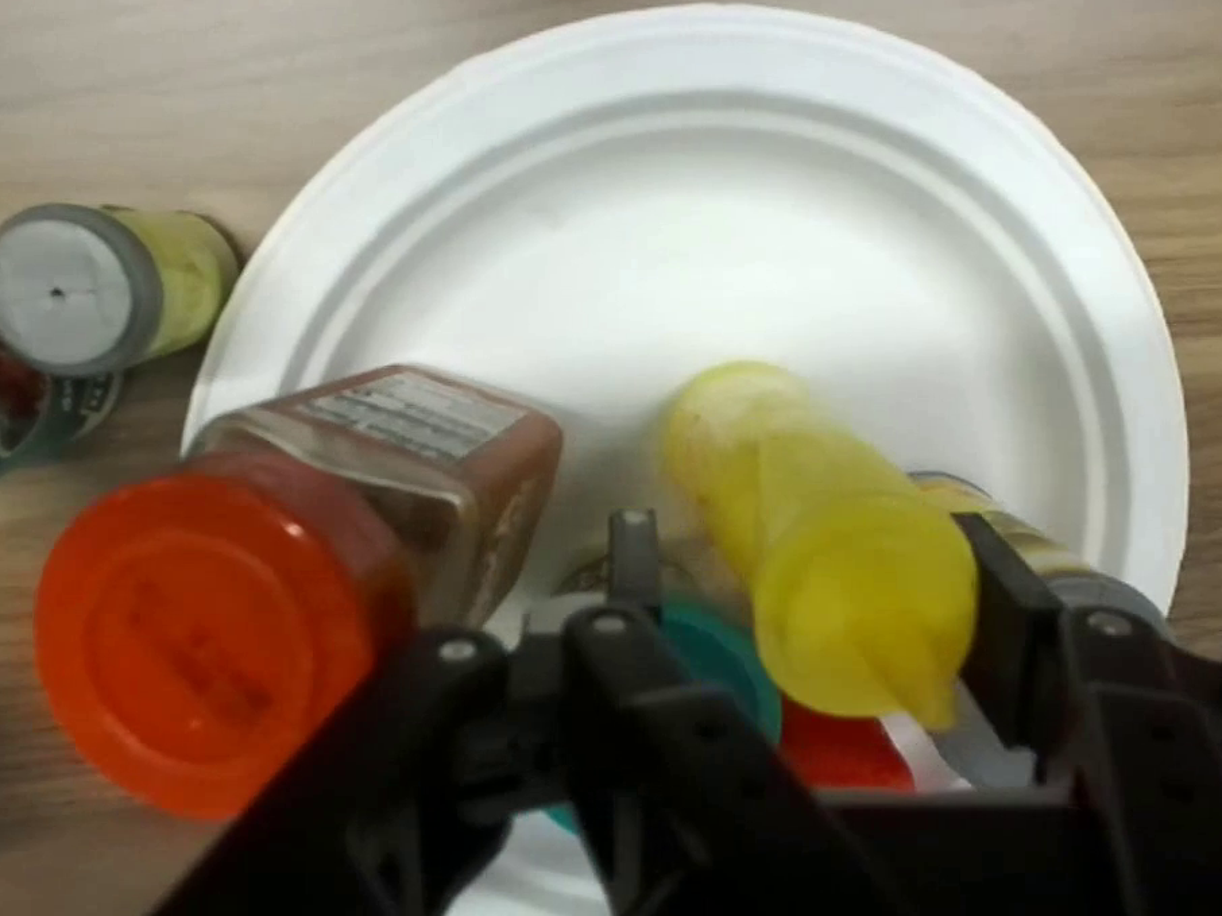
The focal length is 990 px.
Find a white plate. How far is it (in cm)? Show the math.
Position in the image: (696, 185)
Edges: (215, 333), (1154, 298)
Size in pixels = √((1154 - 215)² + (333 - 298)²) = 940 px
Real size ≈ 19.3 cm
Depth = focal length × real size / size in pixels = 990 × 19.3 / 940 = 20.3 cm
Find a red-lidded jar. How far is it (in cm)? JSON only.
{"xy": [221, 610], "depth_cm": 11.1}
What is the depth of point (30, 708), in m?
0.23
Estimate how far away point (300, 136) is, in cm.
20.7
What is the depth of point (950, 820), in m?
0.09
